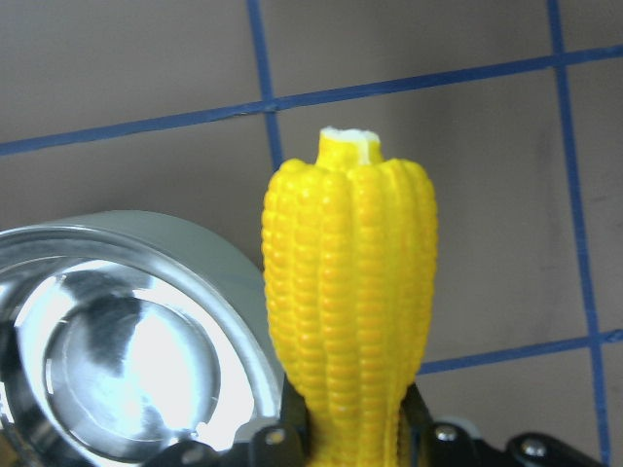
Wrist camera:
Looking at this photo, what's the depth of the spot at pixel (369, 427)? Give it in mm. ~135 mm.
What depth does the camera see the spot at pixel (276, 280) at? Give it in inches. ~5.3 in.
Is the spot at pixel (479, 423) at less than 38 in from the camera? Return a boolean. True
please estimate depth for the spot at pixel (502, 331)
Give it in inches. ~15.4 in.
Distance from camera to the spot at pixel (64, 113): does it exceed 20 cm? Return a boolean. True
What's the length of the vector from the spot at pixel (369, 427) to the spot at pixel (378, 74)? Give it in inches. ~12.0 in.
